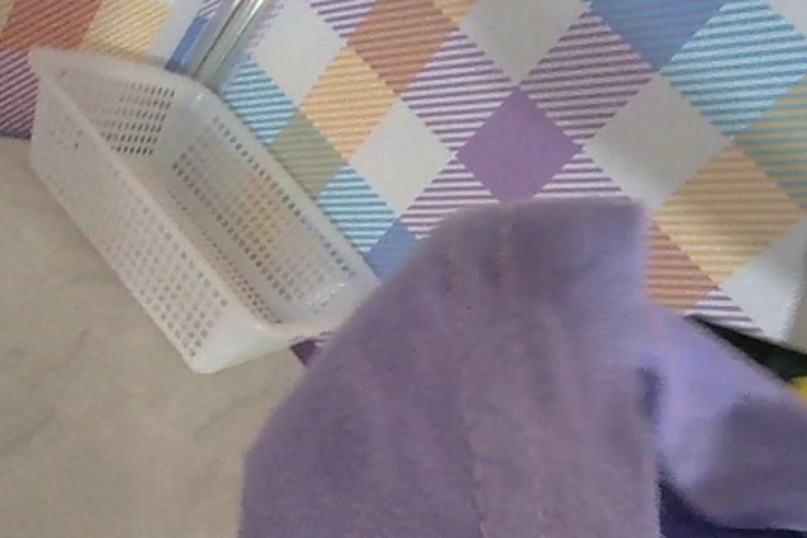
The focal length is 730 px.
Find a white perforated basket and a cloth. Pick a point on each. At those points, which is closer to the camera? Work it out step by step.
White perforated basket: pixel (236, 264), depth ≈ 81.6 cm
Cloth: pixel (522, 462), depth ≈ 7.4 cm
Compare the depths: 7.4 < 81.6
Closer to the camera: cloth
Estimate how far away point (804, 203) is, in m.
0.600
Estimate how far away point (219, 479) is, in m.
0.581
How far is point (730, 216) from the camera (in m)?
0.627
